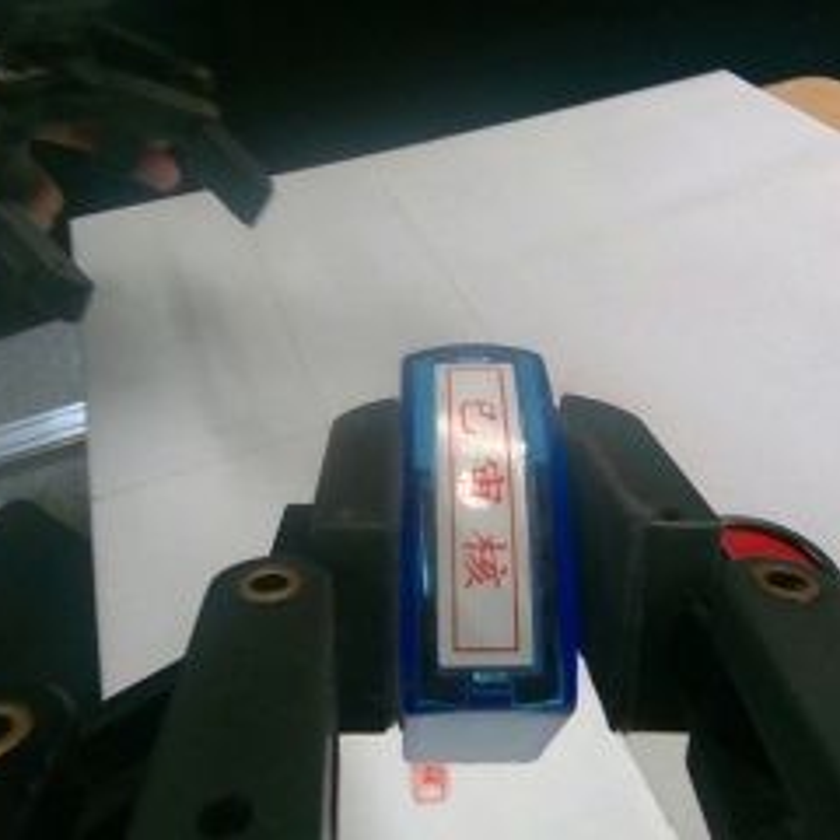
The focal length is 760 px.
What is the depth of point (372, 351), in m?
0.39
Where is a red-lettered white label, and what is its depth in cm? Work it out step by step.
Position in the image: (481, 446)
Edges: (480, 364), (486, 665)
Size in the image = √((486 − 480)² + (665 − 364)²) = 301 px
Real size ≈ 3.7 cm
Distance = focal length × real size ÷ size in the image = 760 × 3.7 ÷ 301 = 9.3 cm
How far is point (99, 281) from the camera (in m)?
0.45
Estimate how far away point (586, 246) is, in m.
0.43
